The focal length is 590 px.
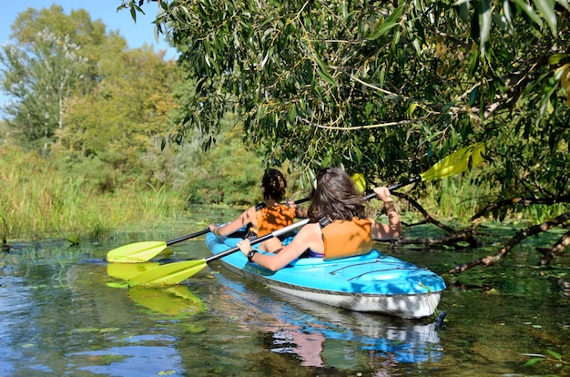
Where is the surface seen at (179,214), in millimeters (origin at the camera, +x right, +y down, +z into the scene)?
(-2285, 564, 12812)

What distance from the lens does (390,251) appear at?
8.00 meters

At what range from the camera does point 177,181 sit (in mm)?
18844

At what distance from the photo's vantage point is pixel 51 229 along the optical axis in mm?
9414

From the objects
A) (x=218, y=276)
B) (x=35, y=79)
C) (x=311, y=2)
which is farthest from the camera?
(x=35, y=79)

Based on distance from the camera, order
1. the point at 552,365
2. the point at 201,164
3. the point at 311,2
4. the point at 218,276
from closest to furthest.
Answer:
the point at 552,365
the point at 311,2
the point at 218,276
the point at 201,164

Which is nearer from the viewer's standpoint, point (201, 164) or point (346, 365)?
point (346, 365)

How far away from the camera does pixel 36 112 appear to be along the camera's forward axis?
34.0 m

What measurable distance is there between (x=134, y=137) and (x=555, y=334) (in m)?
24.4

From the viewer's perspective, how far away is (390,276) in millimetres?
4387

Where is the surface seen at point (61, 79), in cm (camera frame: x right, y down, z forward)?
(-1348, -656, 3556)

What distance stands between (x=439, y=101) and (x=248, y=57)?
198 centimetres

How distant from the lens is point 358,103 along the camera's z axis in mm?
5227

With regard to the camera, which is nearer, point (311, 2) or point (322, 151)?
point (311, 2)

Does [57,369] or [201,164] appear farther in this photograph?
[201,164]

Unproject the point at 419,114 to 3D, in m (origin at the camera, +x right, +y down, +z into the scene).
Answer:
(1.21, -0.67, 5.30)

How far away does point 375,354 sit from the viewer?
347cm

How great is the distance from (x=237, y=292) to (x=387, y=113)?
2.18 metres

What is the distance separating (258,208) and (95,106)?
25515mm

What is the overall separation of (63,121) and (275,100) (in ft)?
104

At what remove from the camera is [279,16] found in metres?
3.64

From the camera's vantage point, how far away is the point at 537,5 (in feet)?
4.41

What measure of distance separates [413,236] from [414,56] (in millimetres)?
4421
